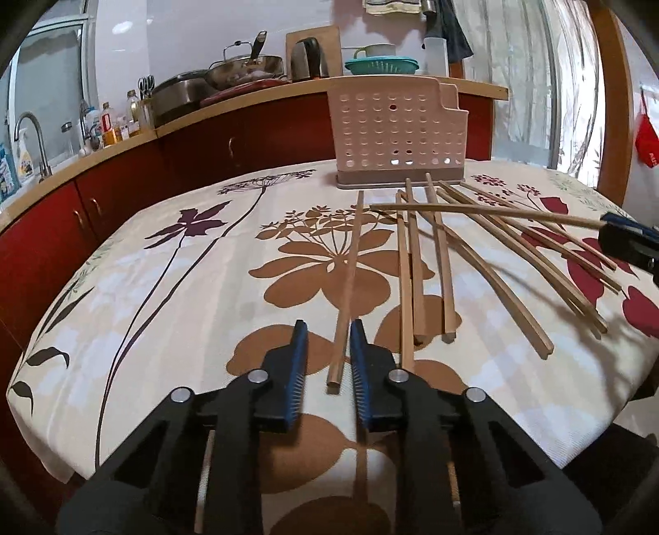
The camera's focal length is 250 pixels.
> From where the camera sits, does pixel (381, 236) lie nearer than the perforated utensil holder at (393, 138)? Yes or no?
yes
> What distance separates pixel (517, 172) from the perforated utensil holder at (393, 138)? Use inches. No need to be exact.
12
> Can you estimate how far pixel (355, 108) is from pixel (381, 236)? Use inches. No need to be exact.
7
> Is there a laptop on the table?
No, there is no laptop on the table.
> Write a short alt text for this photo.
A robot gripper reaches over a kitchen table with a floral cloth, where thin wooden sticks lie scattered.
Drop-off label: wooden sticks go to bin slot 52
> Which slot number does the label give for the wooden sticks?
The label gives slot 52 for the wooden sticks.
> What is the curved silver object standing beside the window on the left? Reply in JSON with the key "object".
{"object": "faucet"}
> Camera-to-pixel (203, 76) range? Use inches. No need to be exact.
30
